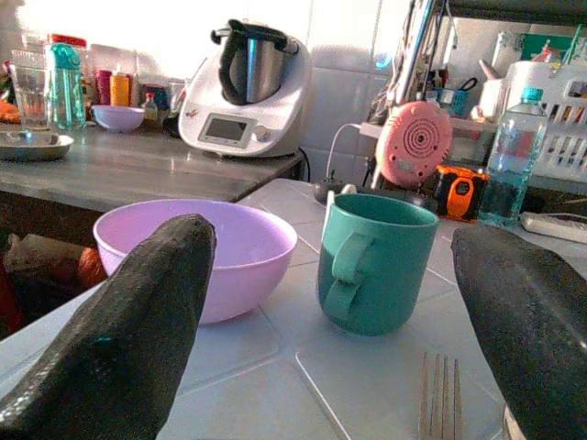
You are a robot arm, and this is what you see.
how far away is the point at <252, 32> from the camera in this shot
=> 0.835m
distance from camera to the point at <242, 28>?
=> 0.830m
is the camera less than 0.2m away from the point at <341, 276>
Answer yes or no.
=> no
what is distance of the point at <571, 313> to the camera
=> 0.061m
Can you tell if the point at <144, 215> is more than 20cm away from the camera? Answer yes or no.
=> yes
